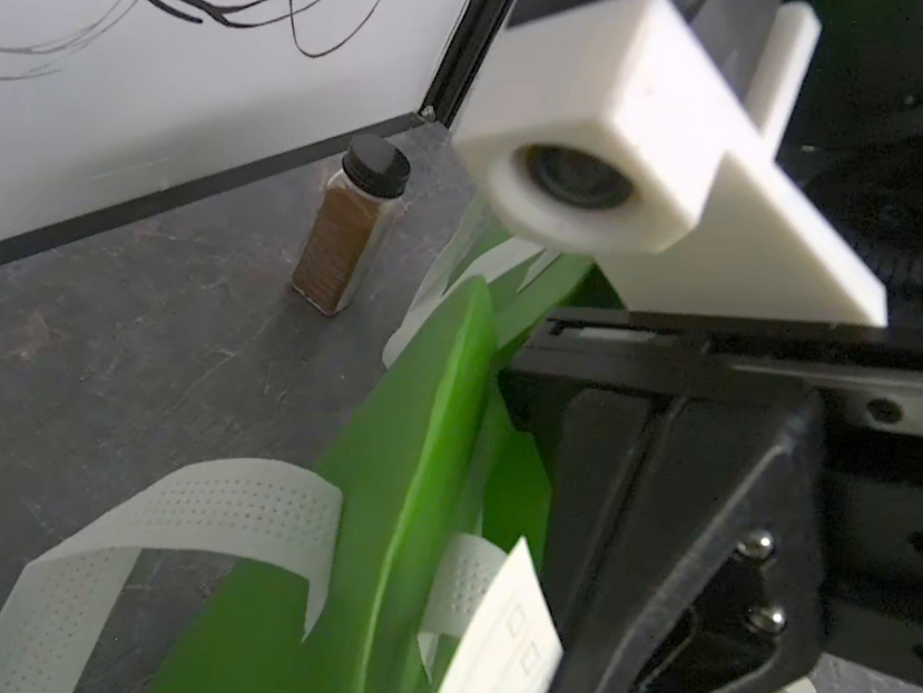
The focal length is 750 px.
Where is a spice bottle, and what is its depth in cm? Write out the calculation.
Location: (364, 196)
Endpoints: (308, 300), (392, 145)
Apparent span = √((392 - 308)² + (300 - 145)²) = 176 px
True span ≈ 11.2 cm
Distance = focal length · true span / apparent span = 750 · 11.2 / 176 = 47.7 cm
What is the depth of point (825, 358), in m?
0.146
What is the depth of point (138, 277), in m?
0.476
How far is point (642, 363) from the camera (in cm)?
16.2
